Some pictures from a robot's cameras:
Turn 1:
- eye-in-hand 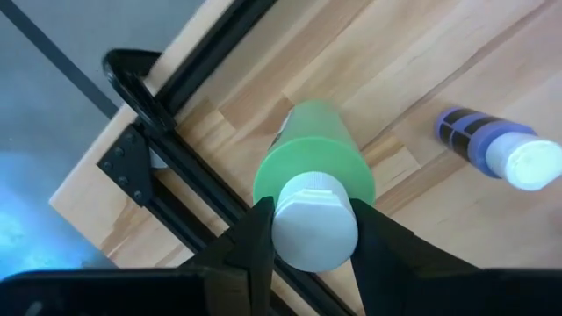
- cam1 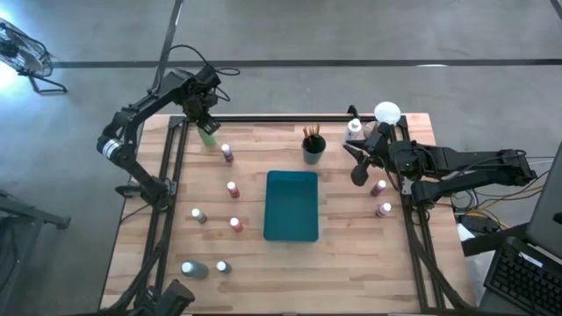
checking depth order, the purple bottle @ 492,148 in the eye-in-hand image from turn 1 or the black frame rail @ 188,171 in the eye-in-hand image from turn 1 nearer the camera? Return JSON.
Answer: {"result": "purple bottle"}
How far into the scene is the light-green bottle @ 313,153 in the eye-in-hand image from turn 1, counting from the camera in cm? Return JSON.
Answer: {"result_cm": 10.9}
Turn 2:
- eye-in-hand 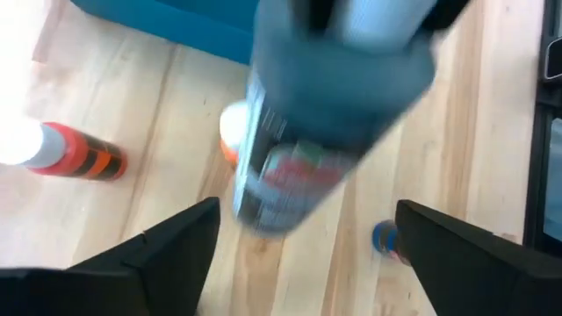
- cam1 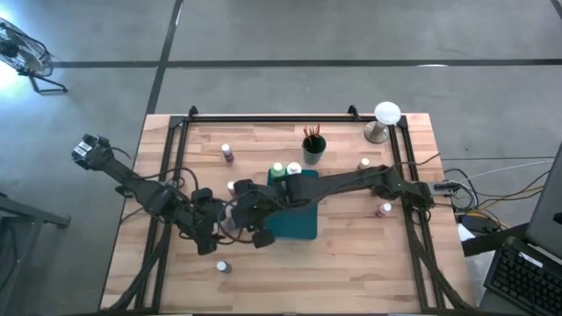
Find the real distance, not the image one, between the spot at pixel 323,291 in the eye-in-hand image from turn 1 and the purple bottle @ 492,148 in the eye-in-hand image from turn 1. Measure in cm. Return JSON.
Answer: {"result_cm": 20.7}
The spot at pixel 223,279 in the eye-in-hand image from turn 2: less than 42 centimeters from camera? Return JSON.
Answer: {"result": true}
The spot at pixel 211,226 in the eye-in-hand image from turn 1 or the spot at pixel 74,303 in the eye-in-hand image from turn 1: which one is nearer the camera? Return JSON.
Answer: {"result": "spot at pixel 74,303 in the eye-in-hand image from turn 1"}
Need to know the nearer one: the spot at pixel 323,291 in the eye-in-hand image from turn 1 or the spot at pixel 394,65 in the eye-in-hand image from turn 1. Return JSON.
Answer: {"result": "spot at pixel 394,65 in the eye-in-hand image from turn 1"}
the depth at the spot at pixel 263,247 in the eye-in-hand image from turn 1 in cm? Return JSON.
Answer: {"result_cm": 7.6}
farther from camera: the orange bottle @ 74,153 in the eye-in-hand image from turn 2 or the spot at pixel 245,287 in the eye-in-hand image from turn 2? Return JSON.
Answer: {"result": "spot at pixel 245,287 in the eye-in-hand image from turn 2"}
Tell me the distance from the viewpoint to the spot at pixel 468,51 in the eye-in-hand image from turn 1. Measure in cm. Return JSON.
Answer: {"result_cm": 21.2}
